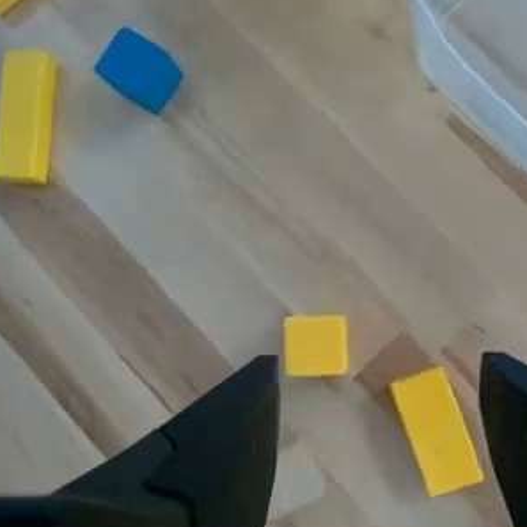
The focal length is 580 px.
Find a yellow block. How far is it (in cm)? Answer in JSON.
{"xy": [421, 393], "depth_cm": 29.7}
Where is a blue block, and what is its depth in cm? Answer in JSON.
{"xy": [137, 66], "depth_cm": 31.1}
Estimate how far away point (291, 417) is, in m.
0.315
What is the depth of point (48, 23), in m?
0.349
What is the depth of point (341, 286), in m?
0.320
